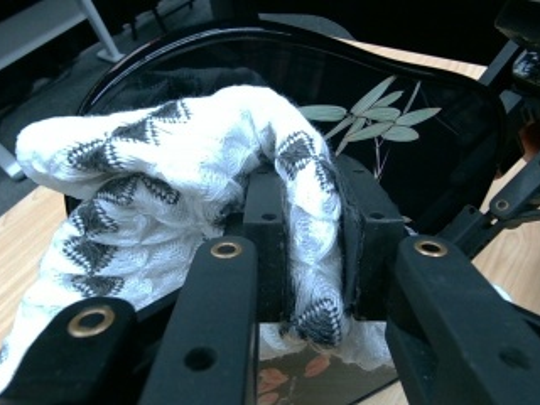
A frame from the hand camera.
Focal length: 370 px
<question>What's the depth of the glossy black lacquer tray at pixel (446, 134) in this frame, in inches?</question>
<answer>5.3</answer>
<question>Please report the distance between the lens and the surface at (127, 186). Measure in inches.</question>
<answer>3.6</answer>
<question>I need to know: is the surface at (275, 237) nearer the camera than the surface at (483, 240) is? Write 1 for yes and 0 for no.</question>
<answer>1</answer>
